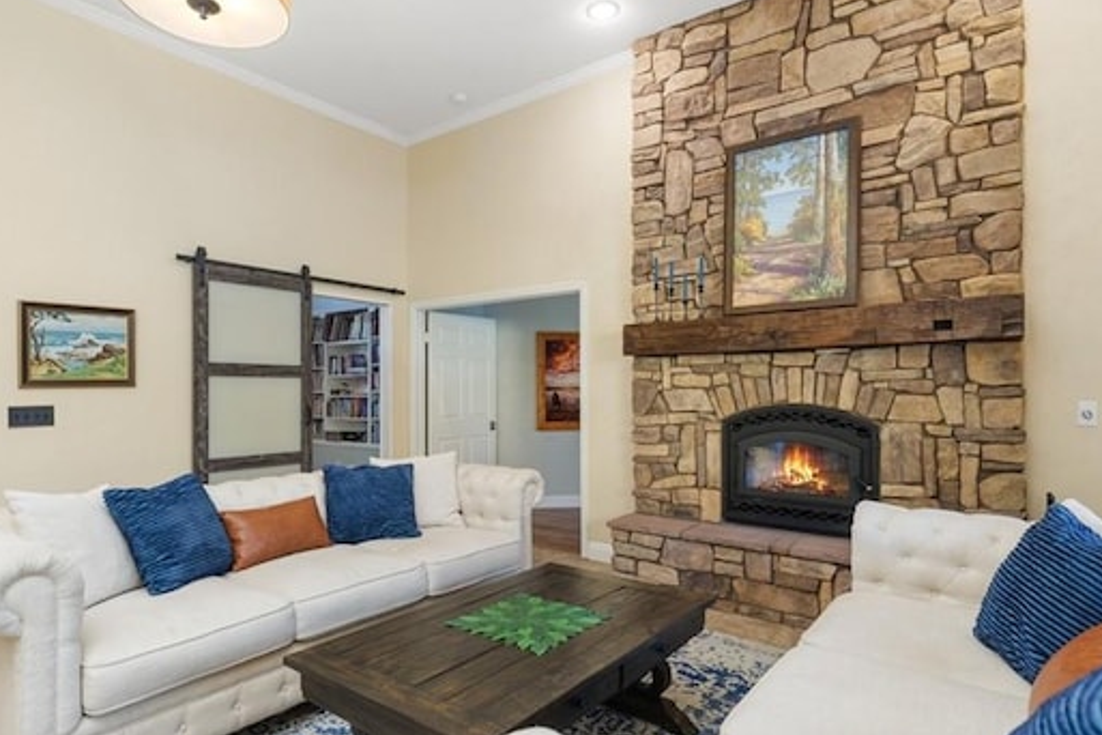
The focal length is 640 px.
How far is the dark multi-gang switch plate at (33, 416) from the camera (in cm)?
367.8
